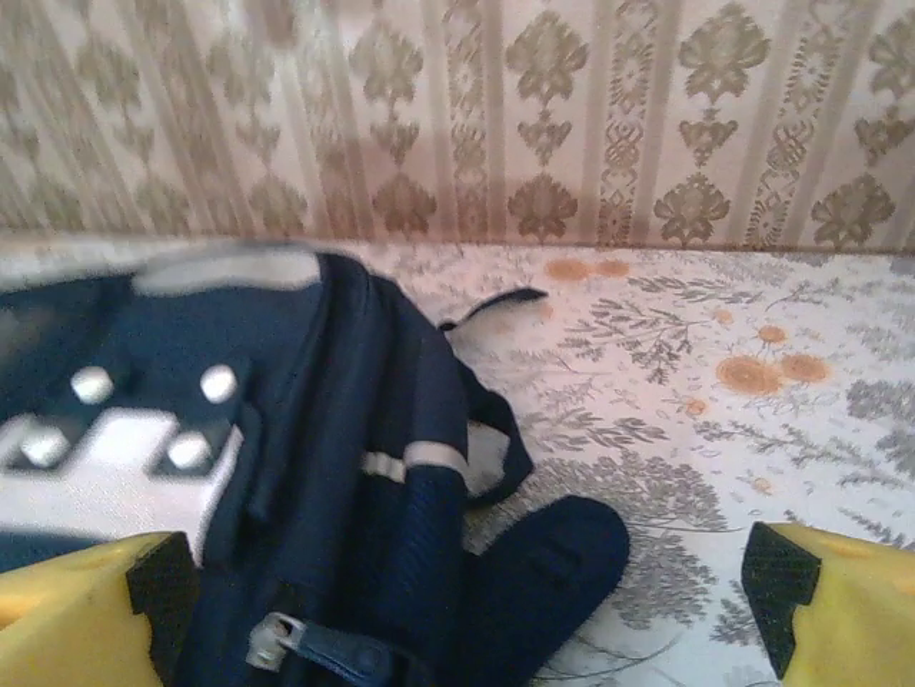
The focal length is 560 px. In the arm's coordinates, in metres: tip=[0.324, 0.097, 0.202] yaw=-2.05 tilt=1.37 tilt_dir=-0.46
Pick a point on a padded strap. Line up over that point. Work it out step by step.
Padded strap: pixel (551, 571)
Where the gripper would land: below the picture
Gap right in the picture ~ 0.029 m
Gap up in the picture ~ 0.090 m
Picture right, in the arm's axes = (cos(yaw), sin(yaw)) = (cos(-2.05), sin(-2.05)) = (-0.461, -0.887)
Picture up, in the arm's axes = (-sin(yaw), cos(yaw)) = (0.887, -0.461)
Move = gap right * picture right + gap up * picture up = 0.029 * (-0.461, -0.887) + 0.090 * (0.887, -0.461) = (0.066, -0.067) m
Target = tip + move = (0.324, 0.097) + (0.066, -0.067) = (0.390, 0.030) m
Distance to move = sqrt(0.066**2 + (-0.067)**2) = 0.094 m
Already lined up (within 0.02 m)? 0.094 >= 0.02, so no
